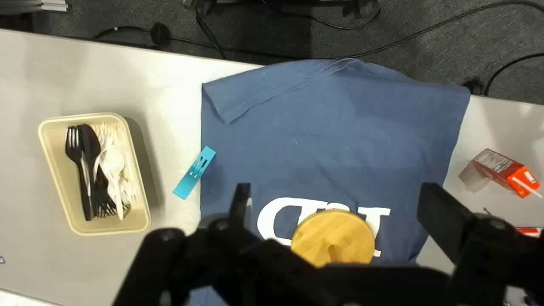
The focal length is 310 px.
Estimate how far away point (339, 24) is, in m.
1.196
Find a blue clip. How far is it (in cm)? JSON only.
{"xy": [194, 172], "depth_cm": 50.2}
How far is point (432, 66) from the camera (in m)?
1.215
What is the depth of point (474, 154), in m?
0.545
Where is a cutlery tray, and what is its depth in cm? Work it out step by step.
Position in the image: (140, 204)
Edges: (79, 115), (109, 234)
Size in the image = √((109 − 79)² + (234 − 115)²) = 123 px
True size ≈ 22.7 cm
Distance from the camera = focal length × true size / size in the image = 310 × 22.7 / 123 = 57.2 cm
